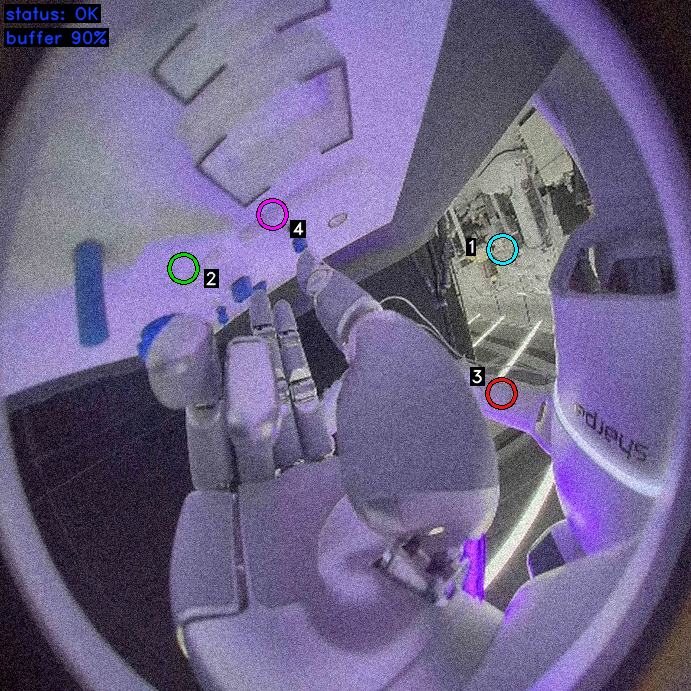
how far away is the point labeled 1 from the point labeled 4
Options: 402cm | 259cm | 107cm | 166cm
402cm

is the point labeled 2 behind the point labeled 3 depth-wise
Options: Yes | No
No

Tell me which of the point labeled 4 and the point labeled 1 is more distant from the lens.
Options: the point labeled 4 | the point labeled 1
the point labeled 1

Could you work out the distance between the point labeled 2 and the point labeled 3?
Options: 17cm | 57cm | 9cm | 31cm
57cm

